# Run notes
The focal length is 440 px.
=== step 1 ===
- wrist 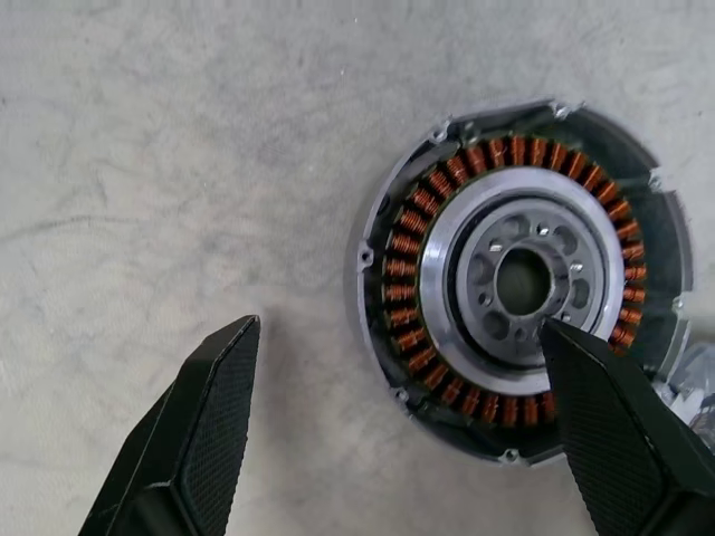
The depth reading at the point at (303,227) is 12.3cm.
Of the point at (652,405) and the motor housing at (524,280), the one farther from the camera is the motor housing at (524,280).
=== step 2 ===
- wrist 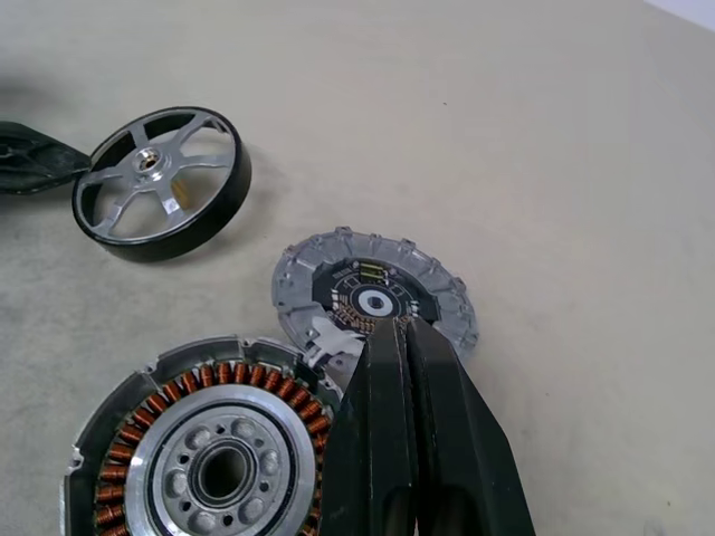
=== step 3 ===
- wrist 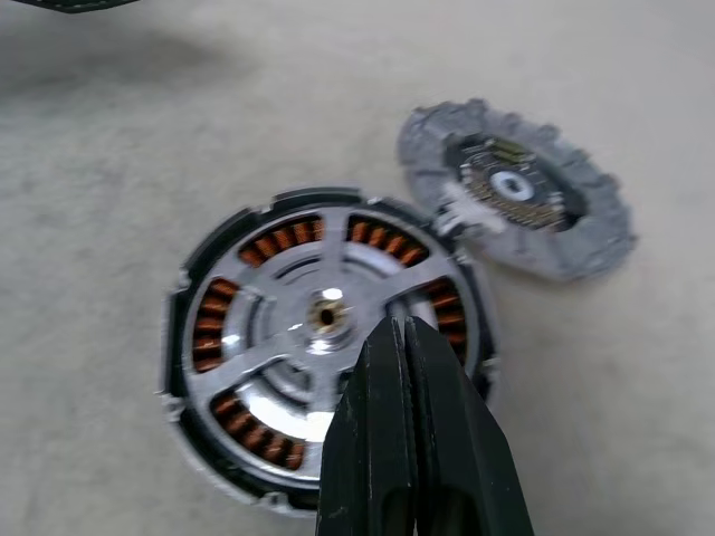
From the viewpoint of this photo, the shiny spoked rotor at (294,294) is 11.7cm away.
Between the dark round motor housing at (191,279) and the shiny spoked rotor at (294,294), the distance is 2.9cm.
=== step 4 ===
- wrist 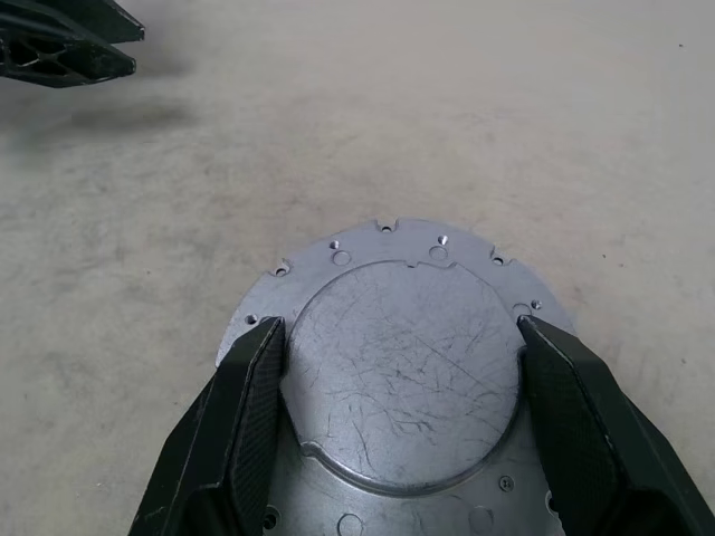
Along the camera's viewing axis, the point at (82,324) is 13.8cm out.
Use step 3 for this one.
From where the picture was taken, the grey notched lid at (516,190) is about 17.1cm away.
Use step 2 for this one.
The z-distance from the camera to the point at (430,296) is 20.5cm.
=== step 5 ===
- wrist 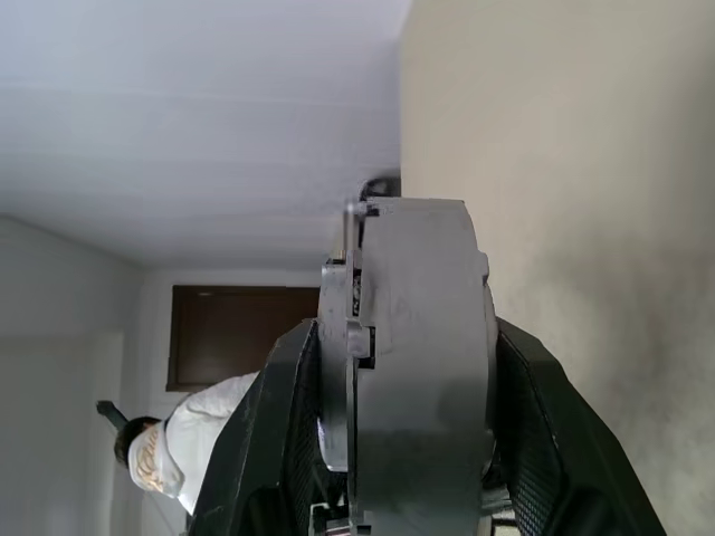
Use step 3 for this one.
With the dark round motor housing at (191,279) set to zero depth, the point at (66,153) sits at 5.8cm.
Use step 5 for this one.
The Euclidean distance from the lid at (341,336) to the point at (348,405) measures 1.2cm.
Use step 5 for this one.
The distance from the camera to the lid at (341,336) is 8.1cm.
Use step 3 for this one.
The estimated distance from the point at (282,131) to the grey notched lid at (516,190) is 10.2cm.
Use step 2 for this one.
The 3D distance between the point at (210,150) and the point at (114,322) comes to 11.0cm.
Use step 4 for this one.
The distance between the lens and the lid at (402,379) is 9.5cm.
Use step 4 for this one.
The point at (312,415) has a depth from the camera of 9.2cm.
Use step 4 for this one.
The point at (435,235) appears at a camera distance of 11.9cm.
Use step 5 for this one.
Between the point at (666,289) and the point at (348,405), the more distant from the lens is the point at (666,289).
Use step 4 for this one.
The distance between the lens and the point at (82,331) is 13.7cm.
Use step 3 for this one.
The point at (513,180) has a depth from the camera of 17.4cm.
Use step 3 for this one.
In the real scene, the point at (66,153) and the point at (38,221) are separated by 3.4cm, point to point.
